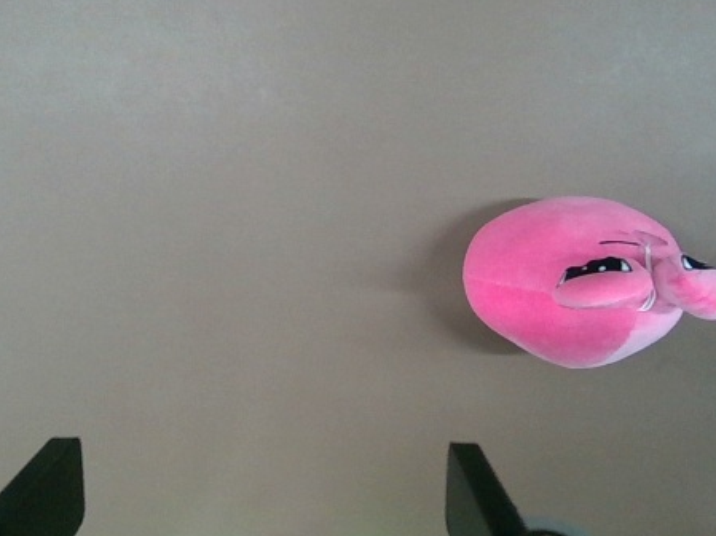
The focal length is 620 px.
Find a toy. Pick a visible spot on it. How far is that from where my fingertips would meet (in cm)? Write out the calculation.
Where the fingertips would meet: pixel (265, 481), depth ≈ 16.4 cm
Toy: pixel (578, 279), depth ≈ 43.4 cm
Ahead = object depth - fingertip depth = 43.4 - 16.4 = 27.0 cm
Right of the fingertips ≈ 20.3 cm
Down from the fingertips ≈ -4.0 cm
Distance = sqrt(ahead^2 + right^2 + down^2) = sqrt(27.0^2 + 20.3^2 + (-4.0)^2) = 34.0 cm
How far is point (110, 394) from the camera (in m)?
0.660
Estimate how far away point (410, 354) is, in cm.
62.6
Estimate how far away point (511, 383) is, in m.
0.624
